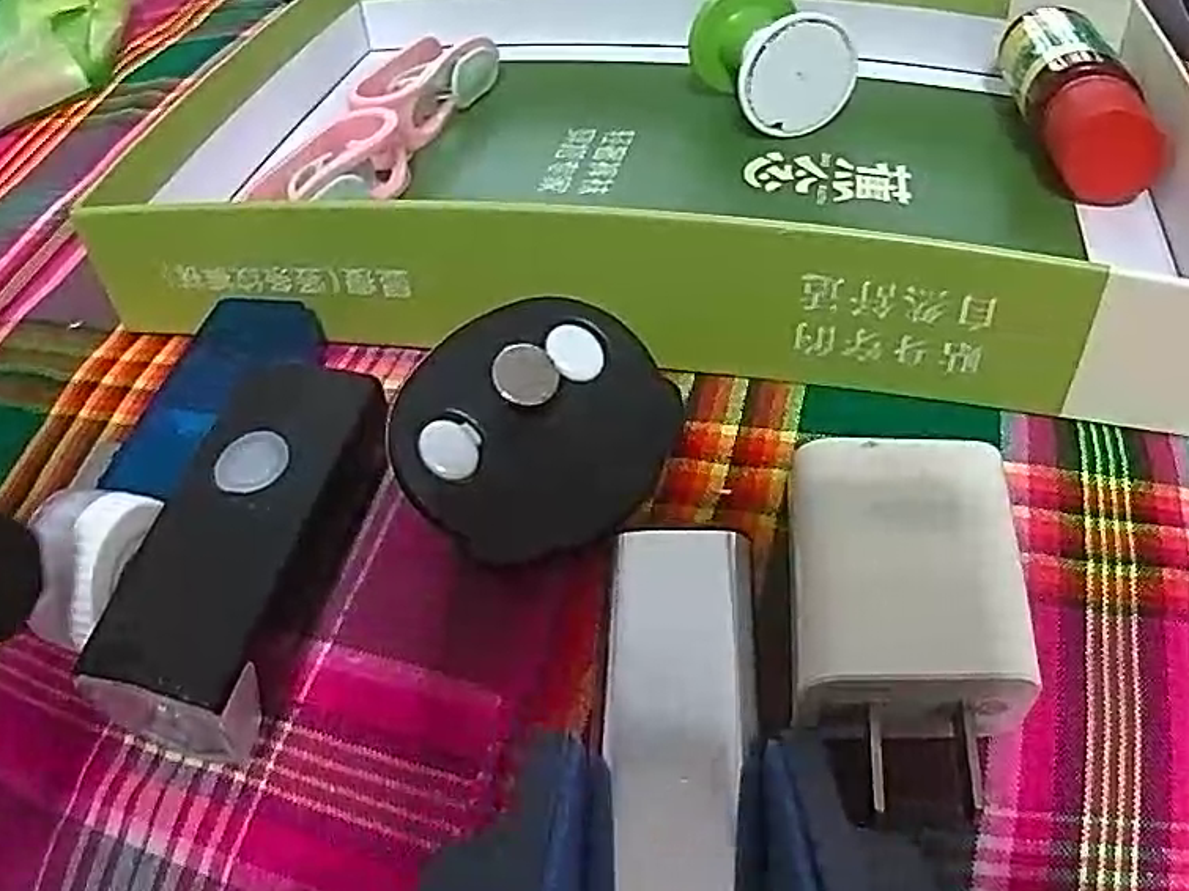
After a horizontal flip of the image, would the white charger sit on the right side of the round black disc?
no
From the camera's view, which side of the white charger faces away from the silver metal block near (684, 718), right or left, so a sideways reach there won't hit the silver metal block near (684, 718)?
right
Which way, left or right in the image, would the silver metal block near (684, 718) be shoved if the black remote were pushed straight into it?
right
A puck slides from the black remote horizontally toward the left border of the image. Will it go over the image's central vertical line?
no
